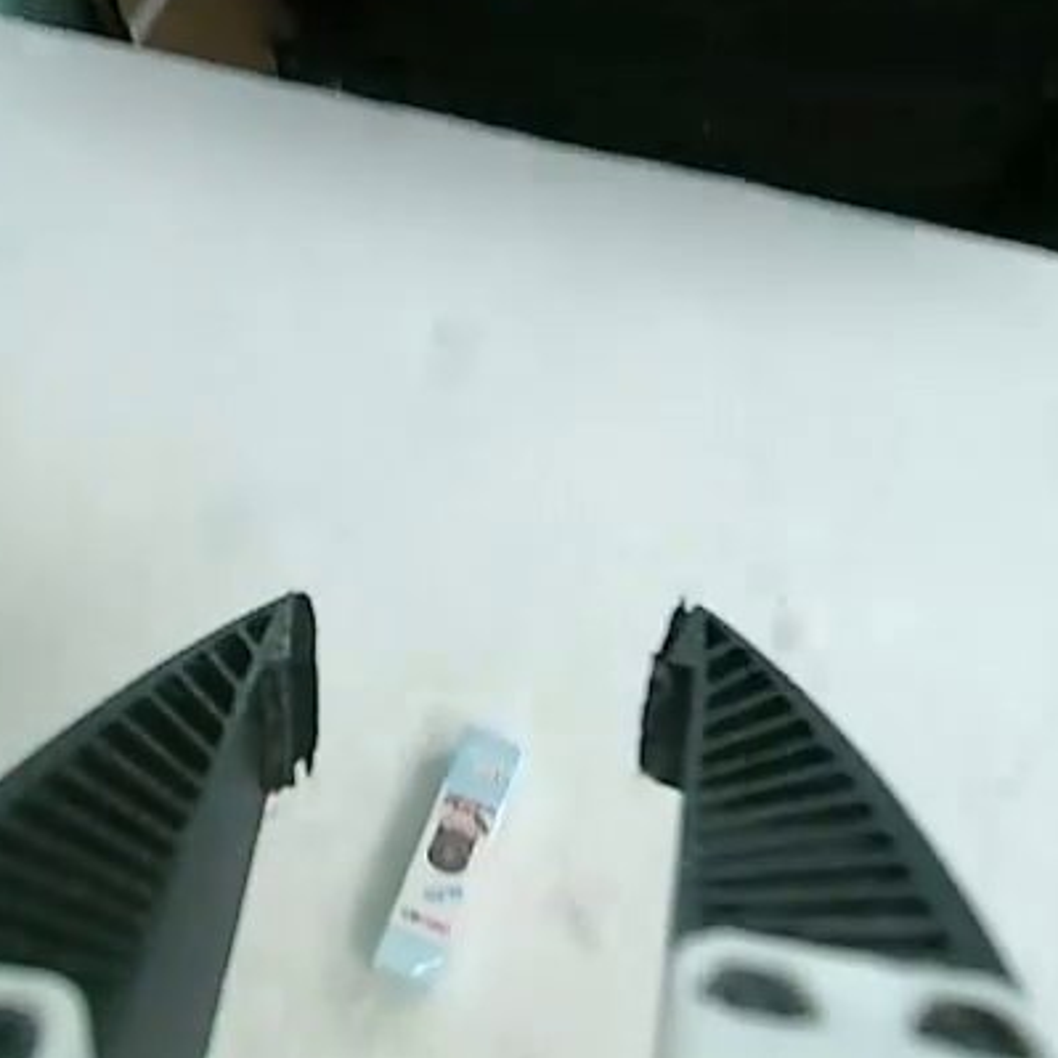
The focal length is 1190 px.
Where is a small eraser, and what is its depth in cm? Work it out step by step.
Position in the image: (454, 841)
Edge pixels: (402, 976), (498, 735)
Span in the image = sqrt((498 - 402)^2 + (976 - 735)^2) = 259 px
True span ≈ 6.1 cm
Distance from the camera = focal length * true span / span in the image = 1190 * 6.1 / 259 = 28.0 cm
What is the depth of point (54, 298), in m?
0.409
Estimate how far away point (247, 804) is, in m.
0.118
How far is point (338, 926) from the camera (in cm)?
28.9
